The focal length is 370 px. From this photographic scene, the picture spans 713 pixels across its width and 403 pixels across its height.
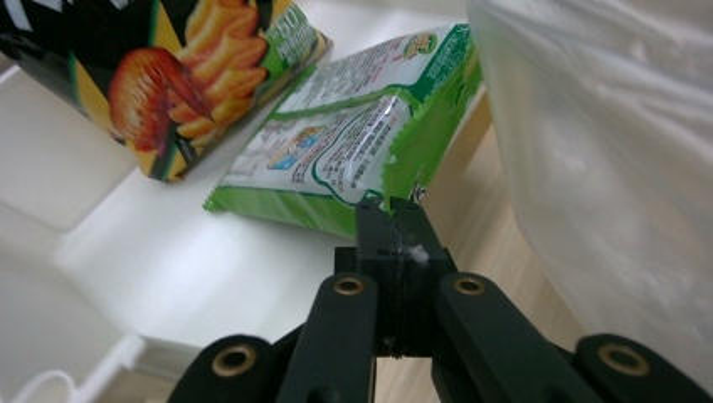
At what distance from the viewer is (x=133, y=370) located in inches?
3.49

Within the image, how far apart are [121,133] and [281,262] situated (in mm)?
109

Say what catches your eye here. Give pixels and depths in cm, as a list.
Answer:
- green snack packet [353, 151]: 11.6 cm

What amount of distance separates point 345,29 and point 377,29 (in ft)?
0.086

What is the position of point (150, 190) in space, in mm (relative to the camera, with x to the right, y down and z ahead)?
(-132, -8, 233)

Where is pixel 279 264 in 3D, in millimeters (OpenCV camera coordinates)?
(-38, 31, 183)

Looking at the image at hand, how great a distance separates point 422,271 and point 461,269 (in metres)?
0.092

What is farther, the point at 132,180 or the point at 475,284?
the point at 132,180

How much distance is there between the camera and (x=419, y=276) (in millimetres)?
78

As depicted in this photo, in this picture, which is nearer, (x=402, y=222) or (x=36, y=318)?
(x=402, y=222)

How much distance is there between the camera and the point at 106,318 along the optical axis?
0.596 ft

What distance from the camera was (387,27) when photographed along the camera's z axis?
0.876 feet

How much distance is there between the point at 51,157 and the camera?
21.0cm

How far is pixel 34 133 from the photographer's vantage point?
20.1 centimetres

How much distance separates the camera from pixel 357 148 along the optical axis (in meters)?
0.118

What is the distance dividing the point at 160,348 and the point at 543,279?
0.142m

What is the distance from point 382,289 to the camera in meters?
0.079

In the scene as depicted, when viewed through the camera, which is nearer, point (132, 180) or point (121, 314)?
point (121, 314)
